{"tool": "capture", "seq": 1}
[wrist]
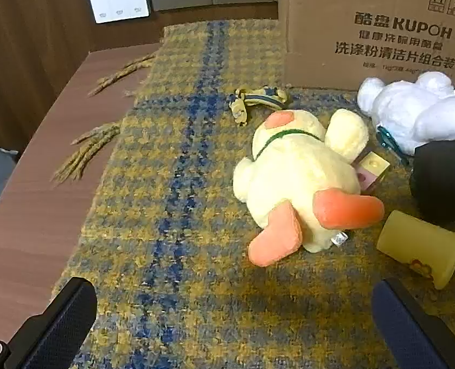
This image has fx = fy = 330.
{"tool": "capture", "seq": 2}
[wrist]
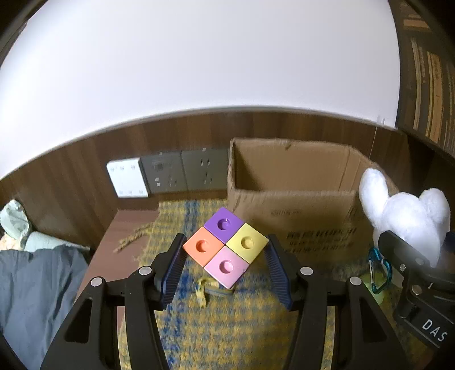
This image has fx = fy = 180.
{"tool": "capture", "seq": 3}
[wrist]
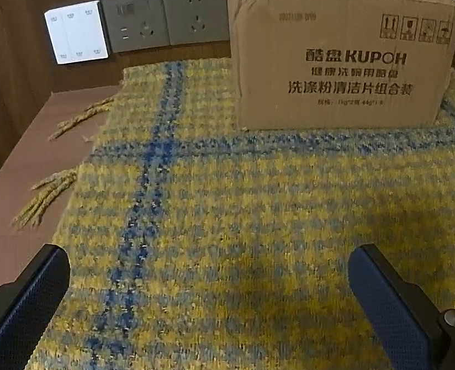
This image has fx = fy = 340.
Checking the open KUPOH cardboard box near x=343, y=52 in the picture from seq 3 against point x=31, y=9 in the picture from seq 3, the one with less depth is the open KUPOH cardboard box near x=343, y=52 in the picture from seq 3.
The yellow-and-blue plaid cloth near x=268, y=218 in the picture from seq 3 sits 27.5 cm from the camera.
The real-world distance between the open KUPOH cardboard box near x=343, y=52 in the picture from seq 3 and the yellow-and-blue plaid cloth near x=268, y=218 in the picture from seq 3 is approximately 16.6 cm.
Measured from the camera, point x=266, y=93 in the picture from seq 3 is 32.2 cm away.
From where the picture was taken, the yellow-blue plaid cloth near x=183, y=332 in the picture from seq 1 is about 19.2 cm away.
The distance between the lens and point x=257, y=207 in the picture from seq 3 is 28.4 cm.
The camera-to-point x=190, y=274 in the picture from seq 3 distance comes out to 24.1 cm.
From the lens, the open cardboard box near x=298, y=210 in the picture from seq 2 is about 16.9 cm away.
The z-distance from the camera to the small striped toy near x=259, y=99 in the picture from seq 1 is 30.3 cm.
